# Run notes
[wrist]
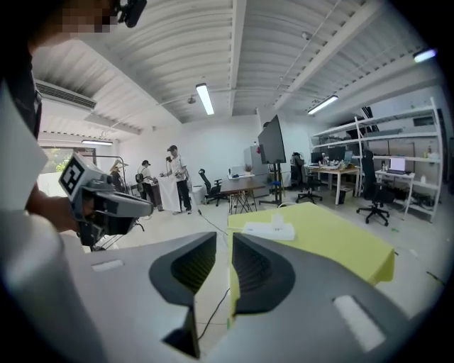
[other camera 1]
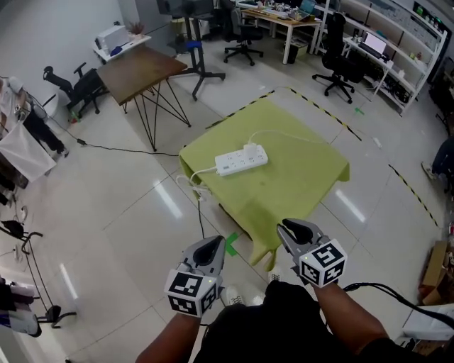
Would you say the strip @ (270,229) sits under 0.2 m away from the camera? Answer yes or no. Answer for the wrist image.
No.
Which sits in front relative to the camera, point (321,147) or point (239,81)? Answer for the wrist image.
Point (239,81).
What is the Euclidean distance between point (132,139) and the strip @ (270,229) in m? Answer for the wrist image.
5.28 m.
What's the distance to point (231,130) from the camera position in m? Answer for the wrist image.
3.38 m.
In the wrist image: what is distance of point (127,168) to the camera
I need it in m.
3.43 m.
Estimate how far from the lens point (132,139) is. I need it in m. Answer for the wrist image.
3.33 m.
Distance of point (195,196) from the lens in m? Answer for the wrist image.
3.14 m.
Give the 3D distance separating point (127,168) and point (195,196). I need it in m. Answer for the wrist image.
3.26 m.
